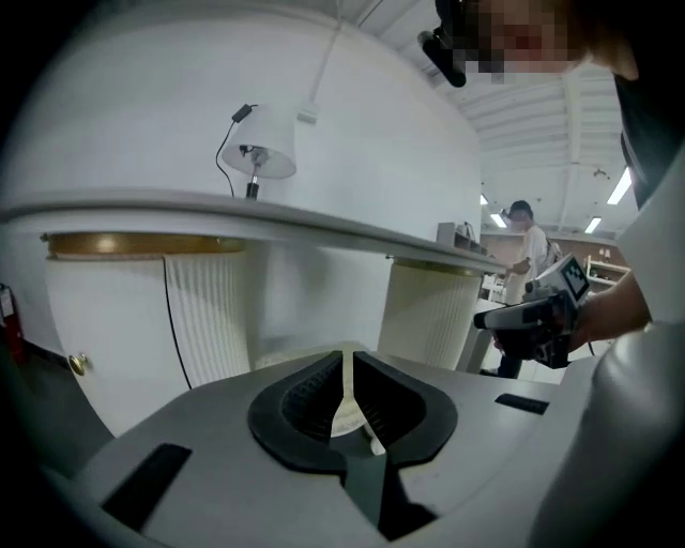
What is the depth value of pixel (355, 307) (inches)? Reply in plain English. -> The distance from the camera to pixel (355, 307) is 33.3 in.
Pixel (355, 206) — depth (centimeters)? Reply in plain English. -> The distance between the lens and pixel (355, 206) is 72.0 cm.
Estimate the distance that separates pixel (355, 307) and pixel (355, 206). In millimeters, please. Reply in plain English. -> Taking depth into account, pixel (355, 307) and pixel (355, 206) are 513 mm apart.
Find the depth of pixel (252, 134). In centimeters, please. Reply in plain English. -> Along the camera's viewing axis, pixel (252, 134) is 28.9 cm out.
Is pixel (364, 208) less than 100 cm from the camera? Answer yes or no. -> Yes.
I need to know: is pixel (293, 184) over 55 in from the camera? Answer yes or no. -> No.
